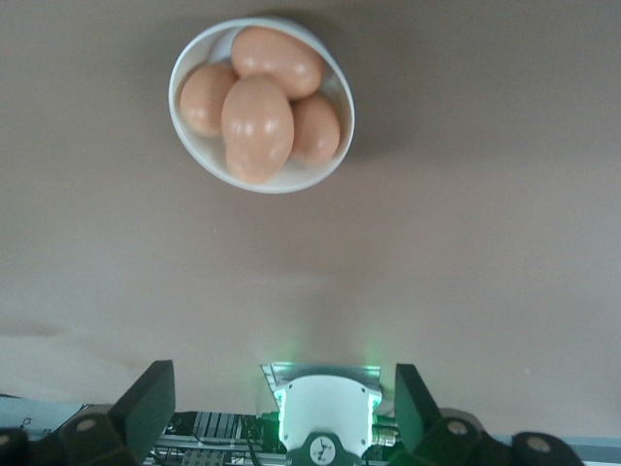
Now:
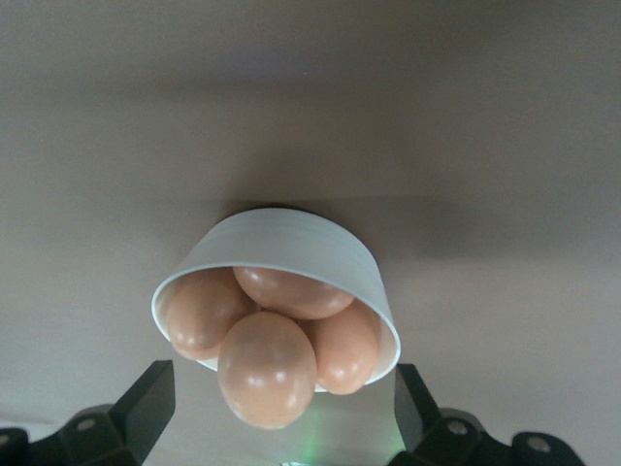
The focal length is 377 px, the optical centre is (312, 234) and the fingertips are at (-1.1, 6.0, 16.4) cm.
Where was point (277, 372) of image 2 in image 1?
[265, 122]
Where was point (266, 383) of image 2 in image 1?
[255, 132]
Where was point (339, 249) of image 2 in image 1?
[311, 36]
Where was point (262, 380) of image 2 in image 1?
[252, 128]
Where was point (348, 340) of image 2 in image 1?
[319, 119]
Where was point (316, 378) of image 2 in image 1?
[293, 147]
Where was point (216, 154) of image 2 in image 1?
out of view
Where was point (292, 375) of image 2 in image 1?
[276, 130]
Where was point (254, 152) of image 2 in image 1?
out of view
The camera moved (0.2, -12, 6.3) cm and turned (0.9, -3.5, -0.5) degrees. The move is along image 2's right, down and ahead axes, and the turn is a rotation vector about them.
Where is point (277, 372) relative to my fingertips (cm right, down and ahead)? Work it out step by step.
Same point in image 1: (265, 122)
Lens distortion: small
Corrected for the turn = (265, 122) rotated by (-0.9, 3.5, 0.5) degrees = (289, 129)
Shift in y = 129 - 372 = -243 px
Pixels from centre = 129 - 234 = -105 px
Depth = (focal length * move down - pixels from centre * move ahead) / shift = (377 * (-12) - (-105) * 6.3) / (-243) = (-4524 - (-661.5)) / (-243) = -3862.5 / (-243) = 15.9 cm
Right of the camera = (x - centre x) * depth / focal length = (277 - 312) * 15.9 / 377 = -1.5 cm
Down from the camera = (y - centre y) * depth / focal length = (372 - 234) * 15.9 / 377 = 5.8 cm
From the fingertips = (right, down, depth) - fingertips = (-1.5, 5.8, 15.9) - (-1.1, 6.0, 16.4) = (-0.4, -0.2, -0.5) cm
Is that point where the fingertips would close? yes
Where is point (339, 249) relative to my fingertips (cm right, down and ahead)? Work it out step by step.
Same point in image 1: (311, 36)
Lens distortion: small
Corrected for the turn = (311, 36) rotated by (-0.9, 3.5, 0.5) degrees = (336, 43)
Shift in y = 43 - 249 = -206 px
Pixels from centre = 43 - 234 = -191 px
Depth = (focal length * move down - pixels from centre * move ahead) / shift = (377 * (-12) - (-191) * 6.3) / (-206) = (-4524 - (-1203.3)) / (-206) = -3320.7 / (-206) = 16.1 cm
Right of the camera = (x - centre x) * depth / focal length = (339 - 312) * 16.1 / 377 = 1.2 cm
Down from the camera = (y - centre y) * depth / focal length = (249 - 234) * 16.1 / 377 = 0.6 cm
From the fingertips = (right, down, depth) - fingertips = (1.2, 0.6, 16.1) - (-1.1, 6.0, 16.4) = (2.3, -5.4, -0.3) cm
Is that point where the fingertips would close? no
